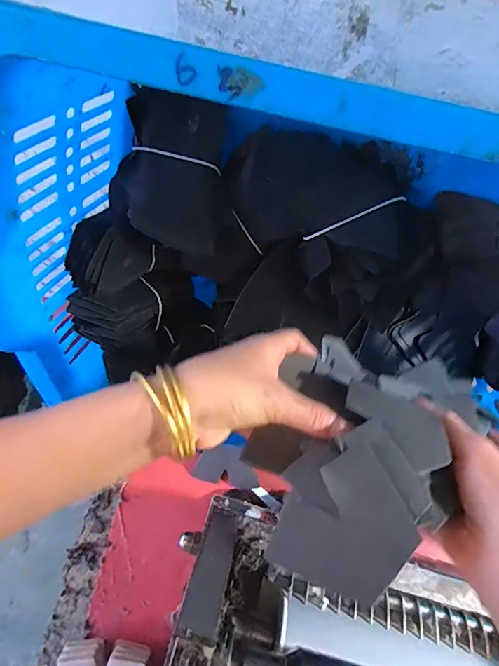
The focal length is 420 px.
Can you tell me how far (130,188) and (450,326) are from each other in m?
0.347

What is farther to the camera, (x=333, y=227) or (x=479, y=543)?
(x=333, y=227)

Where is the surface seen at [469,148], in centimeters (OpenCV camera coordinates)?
(11.6, -9.7, 21.8)

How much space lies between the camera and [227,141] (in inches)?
14.58

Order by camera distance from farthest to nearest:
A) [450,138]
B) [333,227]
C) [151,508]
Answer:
1. [151,508]
2. [333,227]
3. [450,138]

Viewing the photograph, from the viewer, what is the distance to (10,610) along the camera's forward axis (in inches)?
42.41

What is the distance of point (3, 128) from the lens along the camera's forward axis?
270mm

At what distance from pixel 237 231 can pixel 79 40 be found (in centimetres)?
21.2

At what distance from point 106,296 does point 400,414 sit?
30.2 centimetres

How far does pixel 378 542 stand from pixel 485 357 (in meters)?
0.328

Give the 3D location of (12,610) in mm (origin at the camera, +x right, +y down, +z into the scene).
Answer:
(-616, 724, 1082)

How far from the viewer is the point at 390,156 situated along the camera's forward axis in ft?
1.278

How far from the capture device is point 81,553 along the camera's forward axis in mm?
470

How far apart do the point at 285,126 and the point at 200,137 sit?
0.076 metres

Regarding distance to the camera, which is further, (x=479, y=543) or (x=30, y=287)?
(x=30, y=287)

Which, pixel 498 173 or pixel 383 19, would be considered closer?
pixel 383 19

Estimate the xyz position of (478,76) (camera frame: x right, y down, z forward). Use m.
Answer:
(0.175, -0.196, 0.317)

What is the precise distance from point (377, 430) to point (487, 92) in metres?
0.284

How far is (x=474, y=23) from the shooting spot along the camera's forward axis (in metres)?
0.284

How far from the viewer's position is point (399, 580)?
13.87 inches

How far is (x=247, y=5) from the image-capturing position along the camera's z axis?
1.007 ft

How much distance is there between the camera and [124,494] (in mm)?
491

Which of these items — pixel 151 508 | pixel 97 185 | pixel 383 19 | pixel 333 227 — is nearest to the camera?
pixel 383 19
